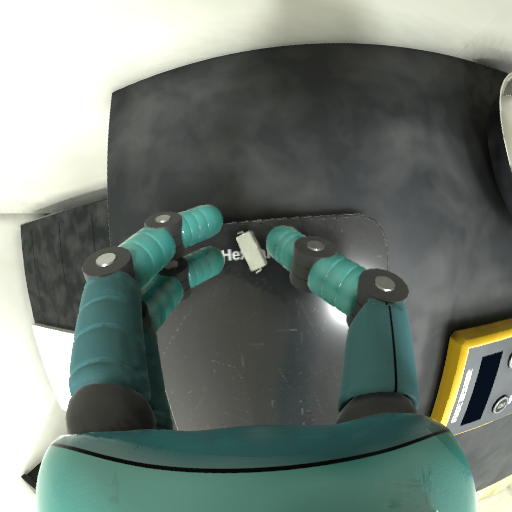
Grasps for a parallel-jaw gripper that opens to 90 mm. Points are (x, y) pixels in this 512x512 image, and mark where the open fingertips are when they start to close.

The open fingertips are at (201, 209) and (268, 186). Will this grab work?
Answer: No

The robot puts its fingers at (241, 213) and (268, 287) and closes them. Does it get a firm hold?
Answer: Yes

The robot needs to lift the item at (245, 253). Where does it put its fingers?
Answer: [[230, 262], [277, 239]]

